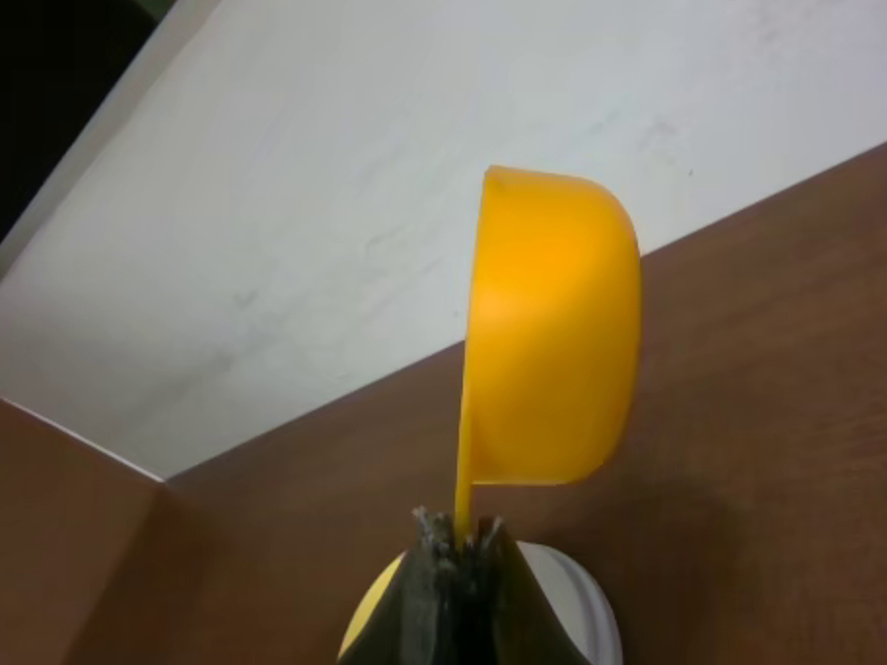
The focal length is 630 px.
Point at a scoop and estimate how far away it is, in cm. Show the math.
Pixel: (553, 288)
Opposite edges: (465, 353), (635, 367)
Size in the image = √((635 − 465)² + (367 − 353)²) = 171 px
Actual size ≈ 2.9 cm
Distance from the camera = focal length × actual size ÷ size in the image = 630 × 2.9 ÷ 171 = 10.7 cm
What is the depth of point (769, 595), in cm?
30.8
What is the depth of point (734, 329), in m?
0.430
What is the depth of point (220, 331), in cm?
73.1
